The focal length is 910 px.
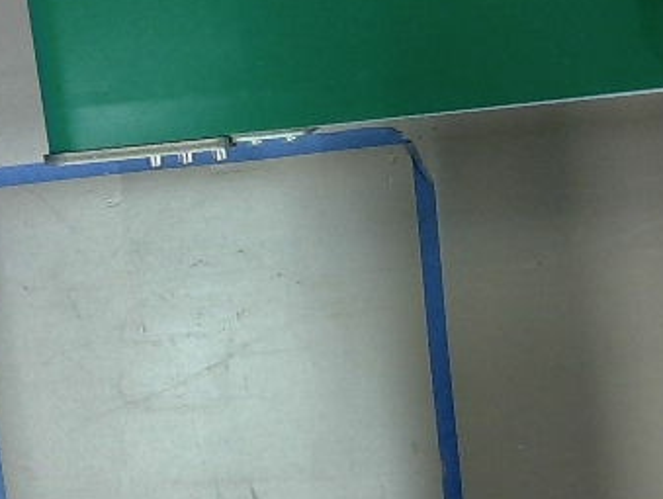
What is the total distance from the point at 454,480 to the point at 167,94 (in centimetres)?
24.9

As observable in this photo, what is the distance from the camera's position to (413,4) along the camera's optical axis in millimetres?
377

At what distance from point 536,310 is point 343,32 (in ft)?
0.59

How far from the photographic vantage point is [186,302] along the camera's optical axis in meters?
0.47

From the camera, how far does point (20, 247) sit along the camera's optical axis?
18.32 inches

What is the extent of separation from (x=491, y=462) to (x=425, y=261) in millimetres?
113

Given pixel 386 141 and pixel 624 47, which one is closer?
pixel 624 47

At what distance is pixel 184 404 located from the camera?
0.48 metres

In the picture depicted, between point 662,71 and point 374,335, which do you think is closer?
point 662,71

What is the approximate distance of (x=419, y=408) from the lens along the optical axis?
0.47 meters

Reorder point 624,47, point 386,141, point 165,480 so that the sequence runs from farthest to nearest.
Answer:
point 165,480 > point 386,141 > point 624,47

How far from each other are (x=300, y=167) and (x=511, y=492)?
8.01 inches

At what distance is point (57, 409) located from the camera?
478 mm

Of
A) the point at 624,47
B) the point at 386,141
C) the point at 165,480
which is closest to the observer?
the point at 624,47

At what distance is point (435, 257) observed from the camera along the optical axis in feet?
1.51

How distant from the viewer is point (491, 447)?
0.48m

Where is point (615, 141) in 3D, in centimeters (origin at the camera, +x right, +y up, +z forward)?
(14.2, 5.4, 45.0)

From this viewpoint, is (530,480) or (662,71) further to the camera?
(530,480)

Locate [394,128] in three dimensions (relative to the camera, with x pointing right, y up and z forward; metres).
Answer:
(0.031, 0.061, 0.451)

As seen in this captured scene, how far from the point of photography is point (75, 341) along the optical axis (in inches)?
18.59

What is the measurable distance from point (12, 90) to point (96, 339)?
0.13 m

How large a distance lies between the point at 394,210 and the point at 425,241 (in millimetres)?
23

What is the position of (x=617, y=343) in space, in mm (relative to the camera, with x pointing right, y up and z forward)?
(147, -48, 466)
